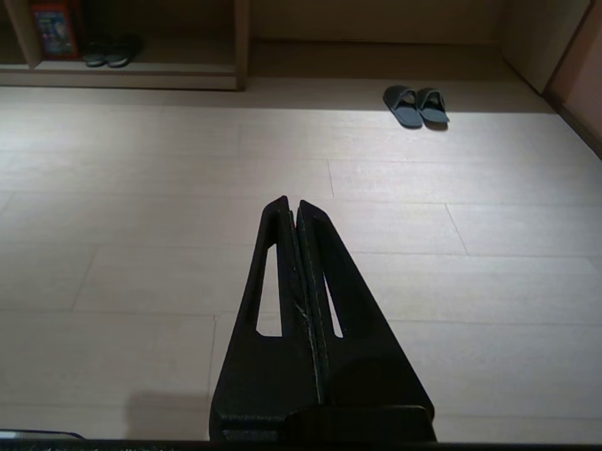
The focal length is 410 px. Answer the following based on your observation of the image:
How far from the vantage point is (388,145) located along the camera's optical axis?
139.1 centimetres

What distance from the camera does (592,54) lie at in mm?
1463

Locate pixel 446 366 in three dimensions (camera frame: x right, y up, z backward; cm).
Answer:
(28.6, -28.0, -83.1)

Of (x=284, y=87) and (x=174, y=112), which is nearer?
(x=174, y=112)

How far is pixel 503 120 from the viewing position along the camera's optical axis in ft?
5.092

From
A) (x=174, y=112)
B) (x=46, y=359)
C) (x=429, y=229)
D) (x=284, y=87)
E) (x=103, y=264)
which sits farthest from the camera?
(x=284, y=87)

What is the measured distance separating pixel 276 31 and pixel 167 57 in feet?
1.972

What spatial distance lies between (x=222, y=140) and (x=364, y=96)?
0.622 meters

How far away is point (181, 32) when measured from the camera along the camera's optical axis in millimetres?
1797

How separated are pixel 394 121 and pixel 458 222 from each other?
1.711ft

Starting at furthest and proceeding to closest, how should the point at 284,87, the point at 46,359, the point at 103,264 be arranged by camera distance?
the point at 284,87 → the point at 103,264 → the point at 46,359

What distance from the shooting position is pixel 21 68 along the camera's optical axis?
1.455 metres

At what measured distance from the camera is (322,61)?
1.826 metres

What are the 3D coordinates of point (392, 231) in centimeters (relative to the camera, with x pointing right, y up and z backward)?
(23.7, -1.5, -109.1)

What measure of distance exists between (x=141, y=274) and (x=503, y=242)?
913 mm

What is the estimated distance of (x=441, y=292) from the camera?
96.2cm

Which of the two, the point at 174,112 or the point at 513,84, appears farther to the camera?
the point at 513,84

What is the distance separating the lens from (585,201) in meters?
1.246

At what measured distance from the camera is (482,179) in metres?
1.287

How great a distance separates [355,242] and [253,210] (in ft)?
0.925

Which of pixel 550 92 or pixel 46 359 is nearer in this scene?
pixel 46 359

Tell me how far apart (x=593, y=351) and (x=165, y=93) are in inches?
59.82

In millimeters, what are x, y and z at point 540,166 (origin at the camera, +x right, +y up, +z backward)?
(758, 189, -1357)
